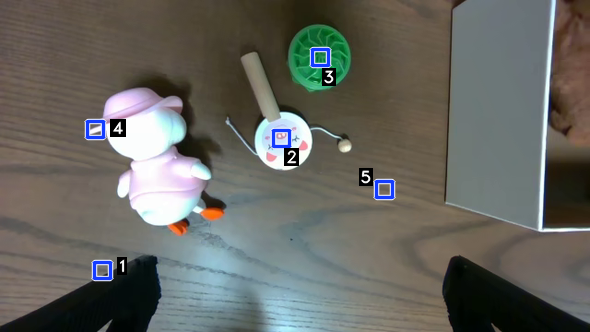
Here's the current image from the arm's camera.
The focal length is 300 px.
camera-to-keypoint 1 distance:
25 cm.
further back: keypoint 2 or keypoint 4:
Keypoint 2.
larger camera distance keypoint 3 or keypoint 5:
Keypoint 5.
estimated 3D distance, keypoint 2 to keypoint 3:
7 cm.
